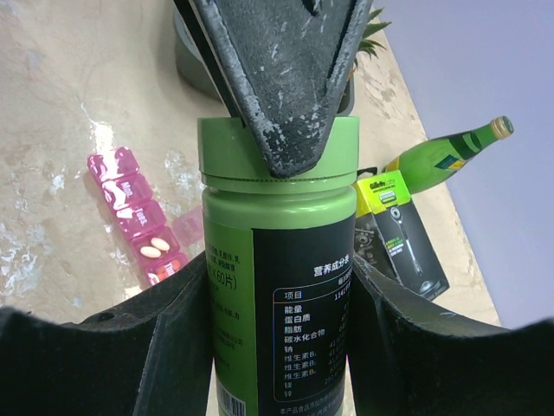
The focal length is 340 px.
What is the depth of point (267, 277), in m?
0.09
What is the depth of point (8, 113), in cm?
30.1
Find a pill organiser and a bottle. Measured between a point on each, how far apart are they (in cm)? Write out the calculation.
Pill organiser: at (127, 192), depth ≈ 31.2 cm
Bottle: at (280, 234), depth ≈ 9.0 cm
Gap across the image ≈ 14.5 cm
Depth gap = 31.2 - 9.0 = 22.2 cm
Total distance = sqrt(gap across the image^2 + depth gap^2) = sqrt(14.5^2 + 22.2^2) = 26.5 cm
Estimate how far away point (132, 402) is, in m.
0.06
